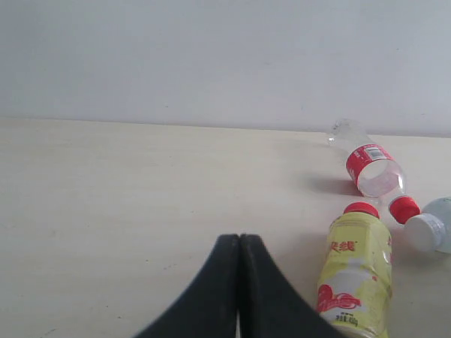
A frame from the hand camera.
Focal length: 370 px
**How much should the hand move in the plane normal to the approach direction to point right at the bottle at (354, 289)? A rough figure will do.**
Right: 9 cm; down: 13 cm.

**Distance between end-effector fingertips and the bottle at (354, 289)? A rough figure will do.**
About 21 cm.

